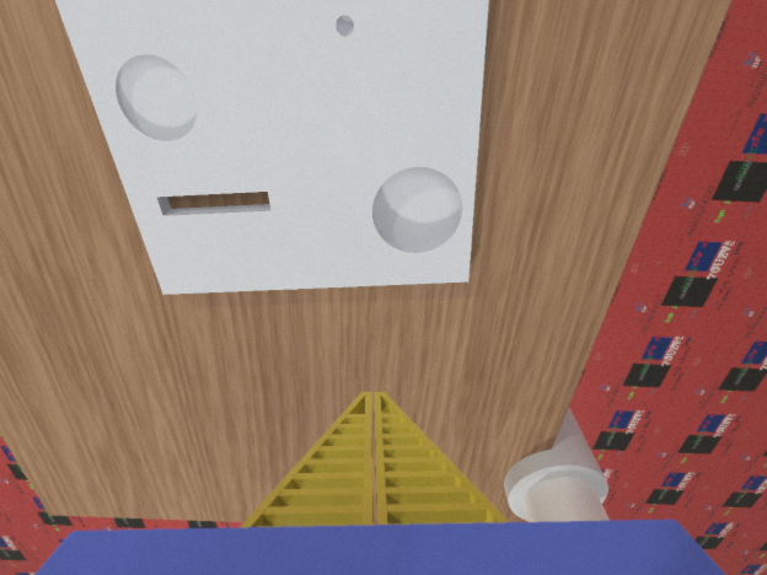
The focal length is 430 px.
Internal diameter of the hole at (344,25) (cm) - 0.9 cm
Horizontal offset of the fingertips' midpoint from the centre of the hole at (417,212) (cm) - 3.6 cm
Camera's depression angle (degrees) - 59 degrees
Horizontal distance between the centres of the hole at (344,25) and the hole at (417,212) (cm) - 10.3 cm
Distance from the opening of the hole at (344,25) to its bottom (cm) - 0.4 cm
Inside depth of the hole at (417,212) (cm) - 1.1 cm
